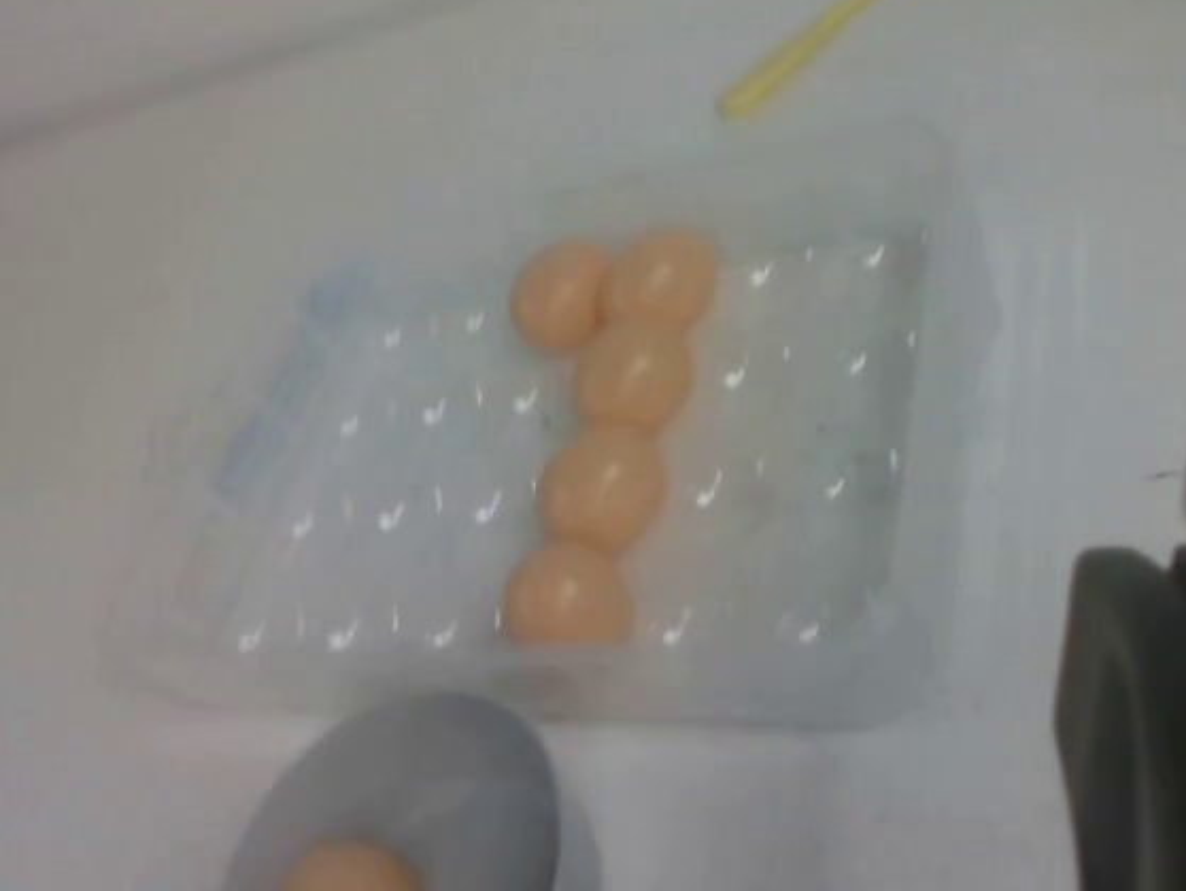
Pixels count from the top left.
Planning a pinch grasp on the egg at [606, 488]: how wide is it? In centimetres, please.
Around 4.3 centimetres.

So how far away from us is the egg at [606, 488] in this picture? In centimetres, please.
Around 45.0 centimetres.

